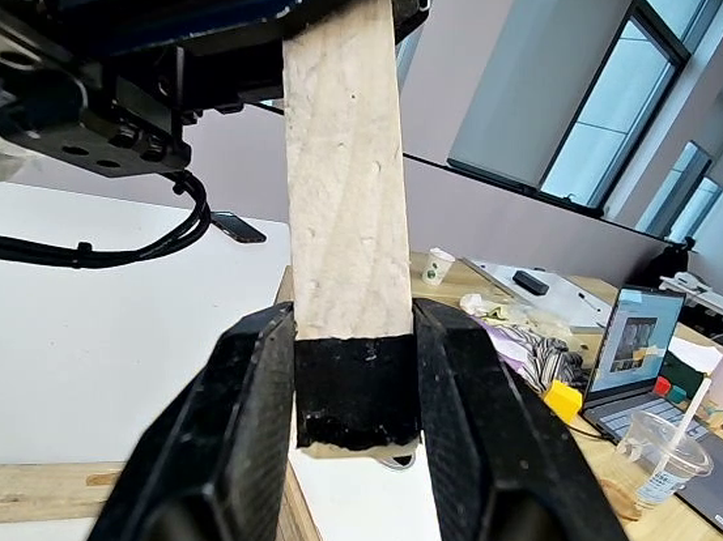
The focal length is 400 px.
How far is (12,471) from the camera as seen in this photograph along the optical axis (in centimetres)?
28.3

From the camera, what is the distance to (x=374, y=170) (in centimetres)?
10.1

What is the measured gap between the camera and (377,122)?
10.3 centimetres

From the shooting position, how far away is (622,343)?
0.751 meters

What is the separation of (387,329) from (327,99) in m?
0.060

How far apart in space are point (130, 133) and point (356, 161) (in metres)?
0.070

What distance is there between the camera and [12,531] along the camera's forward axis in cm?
24.8

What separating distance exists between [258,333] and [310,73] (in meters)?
0.069

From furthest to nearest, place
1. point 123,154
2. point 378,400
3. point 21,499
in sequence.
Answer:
1. point 21,499
2. point 123,154
3. point 378,400

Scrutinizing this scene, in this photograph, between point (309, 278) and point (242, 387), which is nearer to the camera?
point (242, 387)

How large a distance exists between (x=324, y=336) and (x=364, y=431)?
24 millimetres

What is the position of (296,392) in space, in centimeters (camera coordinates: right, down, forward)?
(-1.6, 2.9, 9.2)

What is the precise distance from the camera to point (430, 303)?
97 millimetres

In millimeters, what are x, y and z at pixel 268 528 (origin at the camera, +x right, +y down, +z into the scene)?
(-16, 44, 65)

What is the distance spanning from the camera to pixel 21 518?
0.843 feet

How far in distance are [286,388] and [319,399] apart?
0.012 m

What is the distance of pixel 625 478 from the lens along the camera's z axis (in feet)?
1.601

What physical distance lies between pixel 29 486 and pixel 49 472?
1.6 centimetres

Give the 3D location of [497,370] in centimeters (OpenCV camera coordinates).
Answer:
(2.2, 1.6, 6.5)

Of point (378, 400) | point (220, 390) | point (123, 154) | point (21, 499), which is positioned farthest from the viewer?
point (21, 499)

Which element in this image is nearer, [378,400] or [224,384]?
[224,384]

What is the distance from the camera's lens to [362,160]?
101mm
